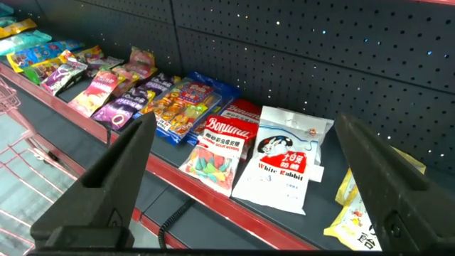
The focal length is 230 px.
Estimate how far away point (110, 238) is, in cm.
6.2
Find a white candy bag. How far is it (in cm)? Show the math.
Position in the image: (281, 167)
Edge pixels: (254, 151), (322, 169)
Span in pixels = √((322 - 254)² + (169 - 151)²) = 70 px
Actual span ≈ 13.9 cm
Depth = focal length × actual span / span in pixels = 230 × 13.9 / 70 = 45.7 cm
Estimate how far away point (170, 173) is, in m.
0.522
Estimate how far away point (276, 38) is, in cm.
51.4
